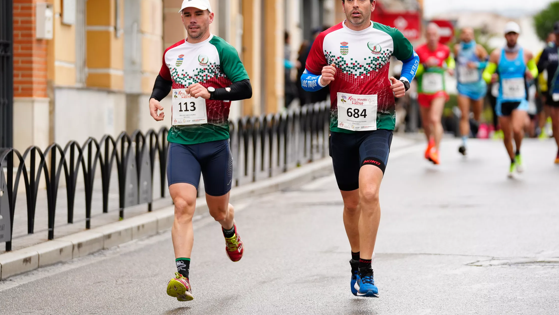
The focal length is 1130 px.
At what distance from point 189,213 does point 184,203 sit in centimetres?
9

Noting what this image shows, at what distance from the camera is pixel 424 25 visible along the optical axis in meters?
62.2

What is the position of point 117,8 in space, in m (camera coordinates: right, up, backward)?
(-2.62, 2.39, -18.14)

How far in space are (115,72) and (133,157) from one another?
7030 mm

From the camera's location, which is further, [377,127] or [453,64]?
[453,64]

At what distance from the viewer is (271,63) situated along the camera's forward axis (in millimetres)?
28583

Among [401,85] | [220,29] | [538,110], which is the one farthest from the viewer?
[538,110]

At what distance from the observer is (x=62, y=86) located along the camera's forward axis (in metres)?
15.6

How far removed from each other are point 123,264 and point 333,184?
6992mm

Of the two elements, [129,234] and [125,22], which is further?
[125,22]

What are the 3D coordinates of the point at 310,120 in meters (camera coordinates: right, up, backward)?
(0.50, 0.59, -18.30)

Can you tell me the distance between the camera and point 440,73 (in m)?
17.1

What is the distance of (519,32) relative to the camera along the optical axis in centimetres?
1535

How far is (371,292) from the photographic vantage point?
7.22 meters

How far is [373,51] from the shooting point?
7262mm

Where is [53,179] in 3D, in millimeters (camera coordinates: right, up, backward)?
(-1993, -196, -9930)

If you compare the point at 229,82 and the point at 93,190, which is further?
the point at 93,190

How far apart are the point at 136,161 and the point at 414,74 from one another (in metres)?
4.73

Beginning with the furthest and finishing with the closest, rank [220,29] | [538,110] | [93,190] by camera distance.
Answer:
1. [538,110]
2. [220,29]
3. [93,190]

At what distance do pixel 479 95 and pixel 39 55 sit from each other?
7342 millimetres

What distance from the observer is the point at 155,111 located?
7.52m

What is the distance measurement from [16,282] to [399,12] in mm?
31593

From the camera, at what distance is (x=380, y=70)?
732 cm
